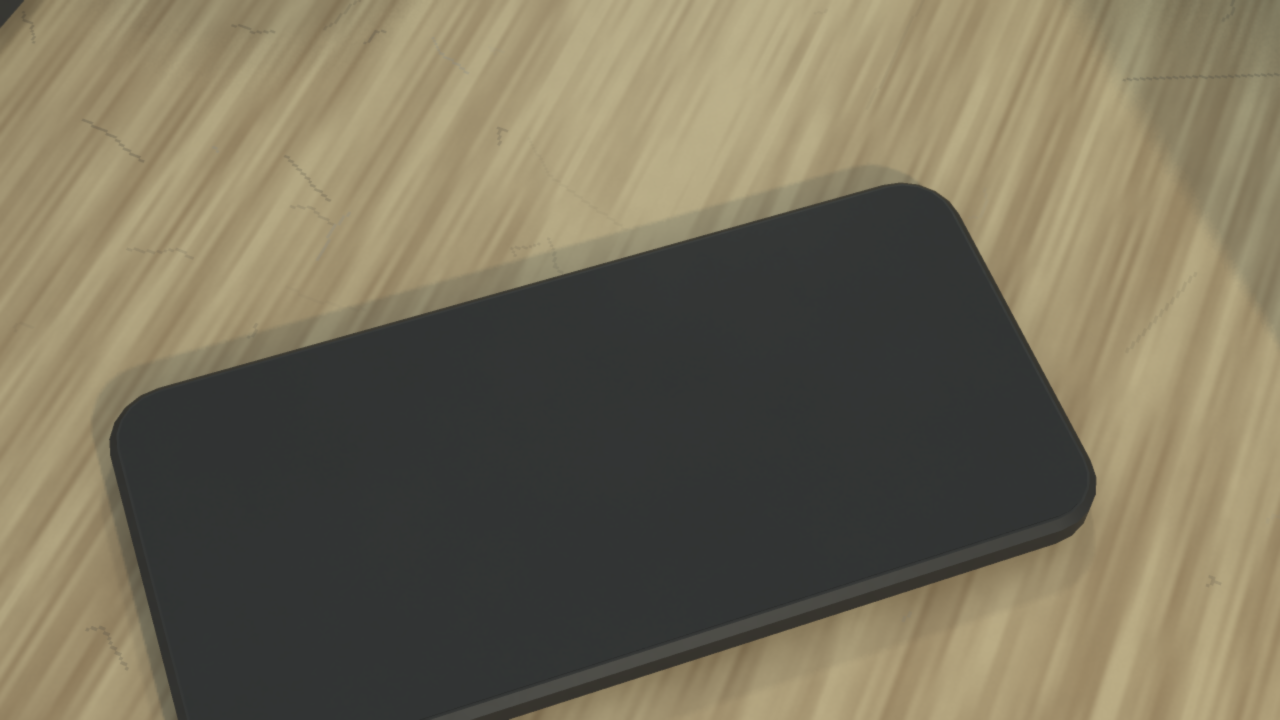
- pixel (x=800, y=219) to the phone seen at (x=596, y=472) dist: 6.6cm.
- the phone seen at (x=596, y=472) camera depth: 36.4cm.
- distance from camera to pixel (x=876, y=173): 41.0cm.
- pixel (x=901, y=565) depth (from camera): 35.6cm.
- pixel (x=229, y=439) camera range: 36.6cm.
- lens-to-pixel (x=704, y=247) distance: 39.0cm.
